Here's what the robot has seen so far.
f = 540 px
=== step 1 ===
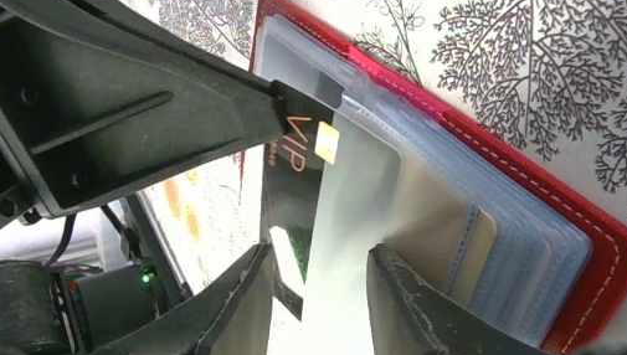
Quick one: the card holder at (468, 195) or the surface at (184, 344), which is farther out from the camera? The card holder at (468, 195)
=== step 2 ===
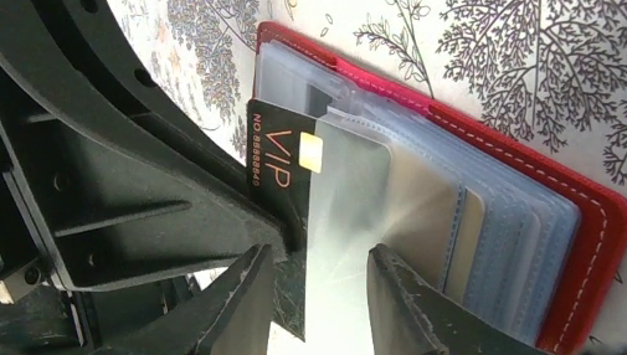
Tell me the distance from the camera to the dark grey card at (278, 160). 16.9 cm
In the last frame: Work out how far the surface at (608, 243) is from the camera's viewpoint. 10.2 cm
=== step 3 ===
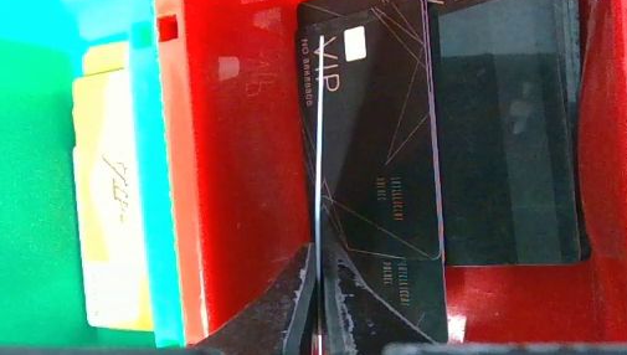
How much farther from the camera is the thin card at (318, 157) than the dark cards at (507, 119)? 3.1 cm
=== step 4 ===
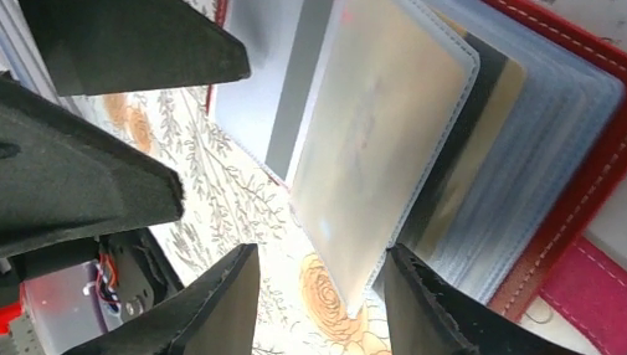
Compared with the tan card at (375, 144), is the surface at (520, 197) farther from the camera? No
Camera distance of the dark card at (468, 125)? 12.9 cm
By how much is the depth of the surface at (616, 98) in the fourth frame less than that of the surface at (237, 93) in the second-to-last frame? 5.2 cm
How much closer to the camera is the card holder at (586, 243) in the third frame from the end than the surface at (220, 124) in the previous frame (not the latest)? 4.8 cm
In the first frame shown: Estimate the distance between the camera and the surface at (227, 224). 29.6 cm
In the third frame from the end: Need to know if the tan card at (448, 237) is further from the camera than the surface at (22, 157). No
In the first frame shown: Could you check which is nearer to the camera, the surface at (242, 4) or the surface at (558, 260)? The surface at (558, 260)
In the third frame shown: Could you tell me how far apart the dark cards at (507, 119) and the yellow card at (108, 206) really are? 17.3 cm
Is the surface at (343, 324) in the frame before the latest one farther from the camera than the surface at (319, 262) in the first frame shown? No
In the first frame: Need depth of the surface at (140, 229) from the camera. 45.5 cm
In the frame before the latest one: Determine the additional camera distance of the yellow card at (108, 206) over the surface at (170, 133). 9.7 cm
